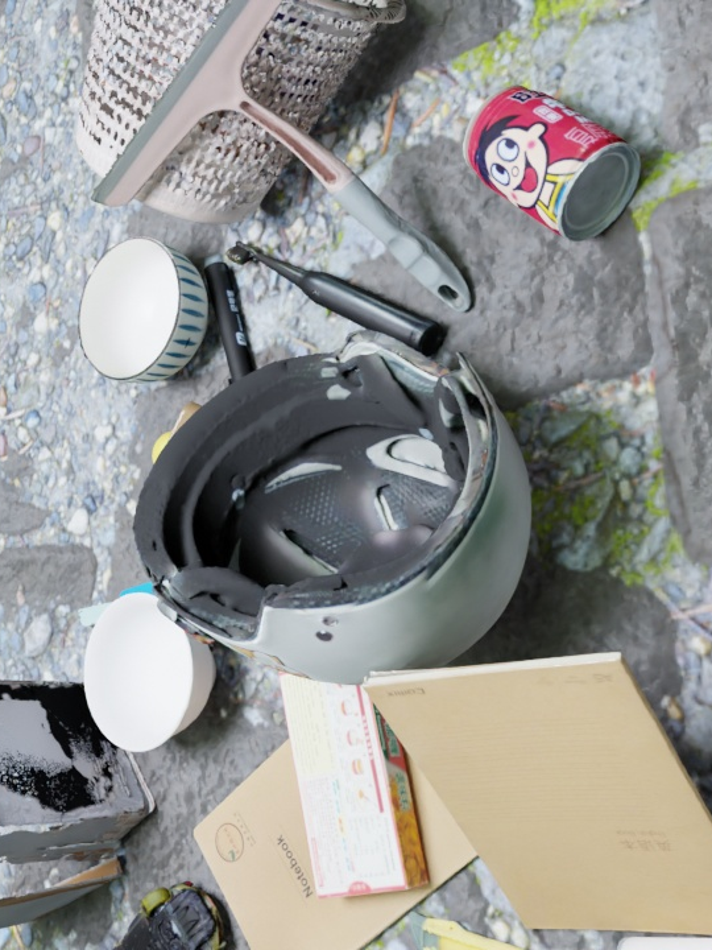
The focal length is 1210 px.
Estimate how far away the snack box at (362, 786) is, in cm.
82.1
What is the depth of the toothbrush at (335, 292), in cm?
89.2
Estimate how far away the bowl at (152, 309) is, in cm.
98.3
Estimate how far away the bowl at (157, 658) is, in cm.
93.4
